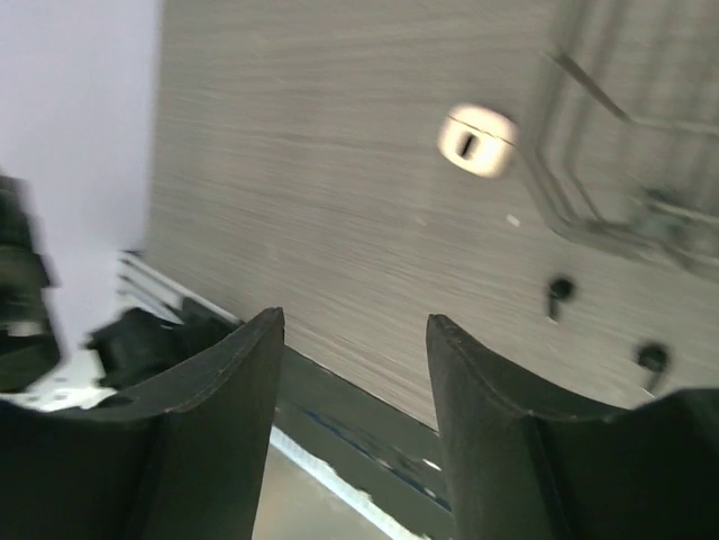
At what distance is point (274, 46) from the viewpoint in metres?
0.482

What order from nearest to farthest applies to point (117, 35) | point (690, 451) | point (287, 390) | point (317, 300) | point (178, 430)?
point (690, 451) → point (178, 430) → point (317, 300) → point (287, 390) → point (117, 35)

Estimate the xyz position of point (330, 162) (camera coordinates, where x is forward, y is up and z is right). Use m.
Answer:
(0.441, 0.107, -0.030)

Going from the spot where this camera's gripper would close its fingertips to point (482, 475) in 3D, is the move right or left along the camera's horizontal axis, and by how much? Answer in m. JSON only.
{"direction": "right", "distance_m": 0.026}

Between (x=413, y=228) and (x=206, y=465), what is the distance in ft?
1.054

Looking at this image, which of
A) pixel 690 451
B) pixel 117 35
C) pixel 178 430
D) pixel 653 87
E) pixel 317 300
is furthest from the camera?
pixel 117 35

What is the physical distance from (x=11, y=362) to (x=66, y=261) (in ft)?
1.405

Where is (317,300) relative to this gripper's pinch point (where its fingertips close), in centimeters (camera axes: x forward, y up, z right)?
(31.6, -1.5, -4.4)

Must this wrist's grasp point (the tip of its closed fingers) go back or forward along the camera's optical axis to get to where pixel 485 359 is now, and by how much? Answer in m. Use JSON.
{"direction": "back", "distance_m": 0.051}

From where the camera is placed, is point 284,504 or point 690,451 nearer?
point 690,451

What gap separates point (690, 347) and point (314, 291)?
324 millimetres

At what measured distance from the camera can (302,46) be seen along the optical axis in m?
0.455

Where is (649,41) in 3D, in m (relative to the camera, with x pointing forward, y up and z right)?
(0.266, 0.139, 0.176)

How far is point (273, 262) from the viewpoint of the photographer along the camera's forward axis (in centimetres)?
50.8

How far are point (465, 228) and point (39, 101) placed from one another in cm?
61.9

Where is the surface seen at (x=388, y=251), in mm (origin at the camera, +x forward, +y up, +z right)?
(403, 16, 25)

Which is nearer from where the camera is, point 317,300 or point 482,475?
point 482,475

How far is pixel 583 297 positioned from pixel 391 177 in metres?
0.187

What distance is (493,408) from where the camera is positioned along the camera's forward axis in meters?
0.075

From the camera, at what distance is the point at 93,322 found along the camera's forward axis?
2.465 ft

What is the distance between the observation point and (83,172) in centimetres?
66.8

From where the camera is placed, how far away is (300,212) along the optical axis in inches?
18.63

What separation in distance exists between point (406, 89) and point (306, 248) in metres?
0.189

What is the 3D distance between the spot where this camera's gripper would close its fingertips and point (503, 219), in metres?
0.220

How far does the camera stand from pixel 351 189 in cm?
42.6

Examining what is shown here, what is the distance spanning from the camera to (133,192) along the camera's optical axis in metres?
0.729

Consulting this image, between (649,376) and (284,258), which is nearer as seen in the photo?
(649,376)
